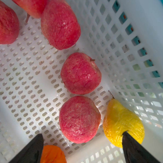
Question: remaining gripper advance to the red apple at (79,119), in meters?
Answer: About 0.019 meters along the axis.

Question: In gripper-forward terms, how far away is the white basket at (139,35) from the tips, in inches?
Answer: That'd be 0.7 inches.

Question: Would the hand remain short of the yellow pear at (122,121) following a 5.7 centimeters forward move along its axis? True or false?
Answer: false

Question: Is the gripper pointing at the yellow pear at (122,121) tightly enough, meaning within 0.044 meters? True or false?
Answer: false

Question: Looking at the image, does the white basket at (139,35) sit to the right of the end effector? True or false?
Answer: true

